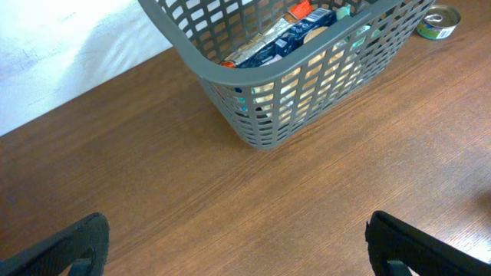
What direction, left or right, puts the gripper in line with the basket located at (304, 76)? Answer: Right
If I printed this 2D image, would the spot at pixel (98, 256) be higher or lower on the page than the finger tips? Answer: Lower
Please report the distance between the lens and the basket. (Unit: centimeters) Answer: 28.5 cm
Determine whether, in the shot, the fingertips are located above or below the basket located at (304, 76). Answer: Below
